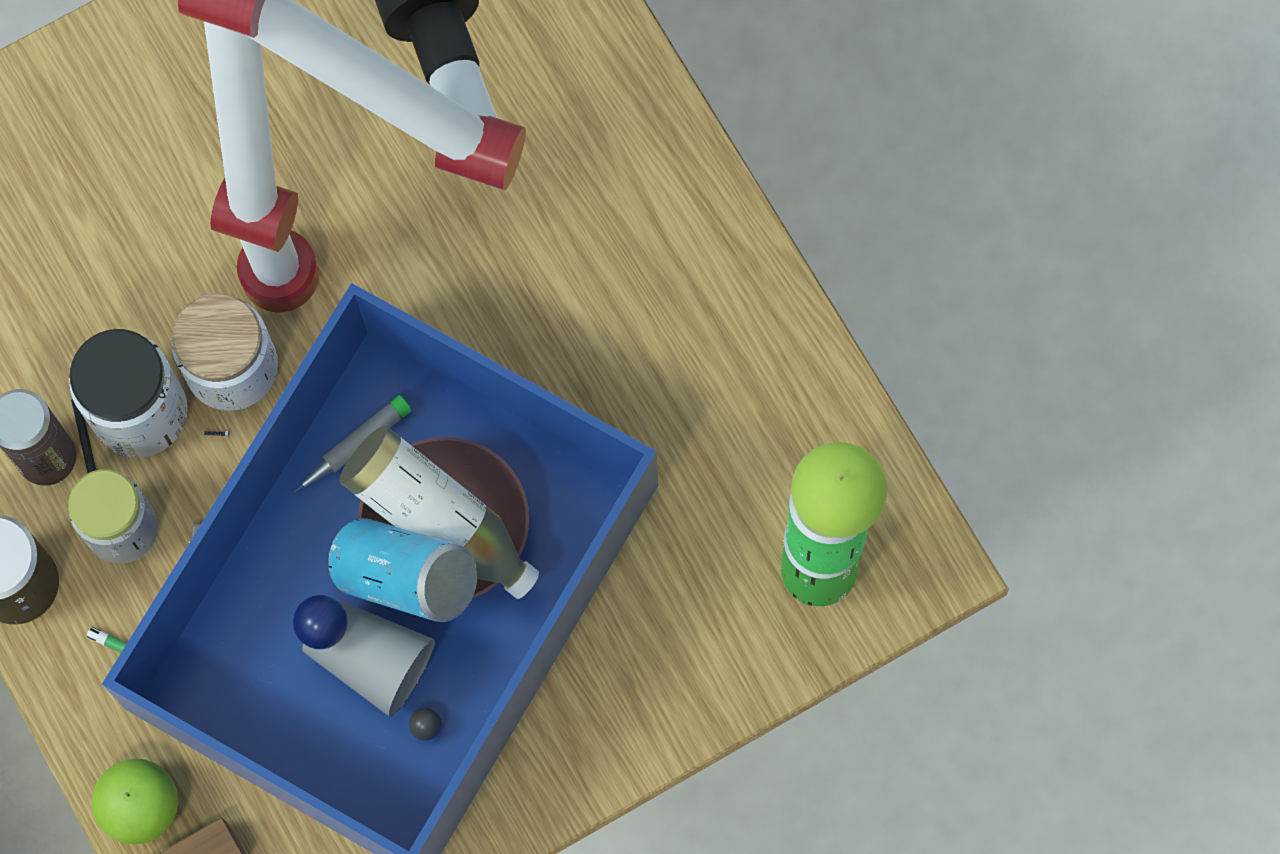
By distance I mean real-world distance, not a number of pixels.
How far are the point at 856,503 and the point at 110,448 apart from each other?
713 millimetres

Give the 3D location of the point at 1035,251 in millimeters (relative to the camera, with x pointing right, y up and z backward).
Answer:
(431, 191, -3696)

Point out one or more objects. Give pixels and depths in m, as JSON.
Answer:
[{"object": "jar", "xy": [112, 516], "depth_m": 2.868}, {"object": "bottle", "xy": [434, 506], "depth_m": 2.831}]

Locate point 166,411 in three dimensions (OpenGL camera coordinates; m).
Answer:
(-0.406, 0.013, -2.909)

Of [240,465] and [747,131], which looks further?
[747,131]

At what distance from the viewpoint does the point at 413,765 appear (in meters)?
2.90

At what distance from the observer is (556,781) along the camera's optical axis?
2.90m

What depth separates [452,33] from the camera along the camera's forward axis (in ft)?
8.94

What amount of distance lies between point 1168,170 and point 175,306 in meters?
1.23

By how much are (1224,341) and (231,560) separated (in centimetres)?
123.4

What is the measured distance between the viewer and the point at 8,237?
3038 mm

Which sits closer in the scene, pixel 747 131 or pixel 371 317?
pixel 371 317

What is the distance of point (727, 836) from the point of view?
353.7 cm

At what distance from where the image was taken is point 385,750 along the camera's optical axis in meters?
2.91

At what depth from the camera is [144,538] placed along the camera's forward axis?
115.06 inches

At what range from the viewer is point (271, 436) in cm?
287.9

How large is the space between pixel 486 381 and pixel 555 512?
0.13m
